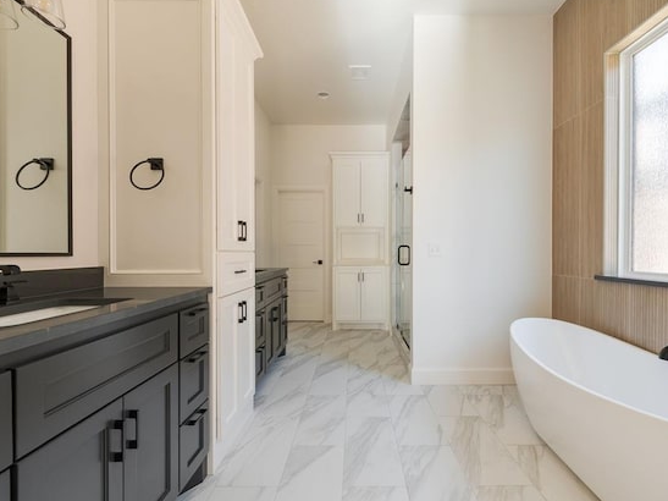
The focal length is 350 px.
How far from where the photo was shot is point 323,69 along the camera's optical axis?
3.62 m

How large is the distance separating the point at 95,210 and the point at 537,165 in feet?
9.53

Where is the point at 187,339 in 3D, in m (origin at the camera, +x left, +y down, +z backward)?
(0.59, 0.36, -1.47)

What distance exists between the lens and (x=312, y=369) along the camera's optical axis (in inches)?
124

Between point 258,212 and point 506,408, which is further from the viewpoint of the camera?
point 258,212

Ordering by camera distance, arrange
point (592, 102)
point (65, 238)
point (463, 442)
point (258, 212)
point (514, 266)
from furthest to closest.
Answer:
point (258, 212), point (514, 266), point (592, 102), point (463, 442), point (65, 238)

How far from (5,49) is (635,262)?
3.14 meters

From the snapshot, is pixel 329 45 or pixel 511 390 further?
pixel 329 45

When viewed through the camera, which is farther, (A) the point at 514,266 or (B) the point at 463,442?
(A) the point at 514,266

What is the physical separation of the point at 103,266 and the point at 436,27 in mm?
2786

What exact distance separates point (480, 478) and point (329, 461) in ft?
2.35

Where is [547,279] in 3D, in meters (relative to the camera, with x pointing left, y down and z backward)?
(-1.68, 0.23, -2.69)

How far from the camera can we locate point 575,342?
2148 mm

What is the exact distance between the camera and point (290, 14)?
2783 mm

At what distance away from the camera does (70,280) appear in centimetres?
154

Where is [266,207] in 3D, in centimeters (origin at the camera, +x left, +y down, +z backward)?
(92, -60, -498)

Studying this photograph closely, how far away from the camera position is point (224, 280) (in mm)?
1822

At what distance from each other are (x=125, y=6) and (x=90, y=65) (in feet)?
1.05

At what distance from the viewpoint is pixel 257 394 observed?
8.66 feet

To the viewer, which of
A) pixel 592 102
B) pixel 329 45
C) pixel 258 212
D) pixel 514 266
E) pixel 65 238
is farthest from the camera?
pixel 258 212

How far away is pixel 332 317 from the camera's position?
4.81 meters

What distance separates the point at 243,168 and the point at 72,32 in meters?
0.93

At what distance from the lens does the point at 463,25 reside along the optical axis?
2717 mm
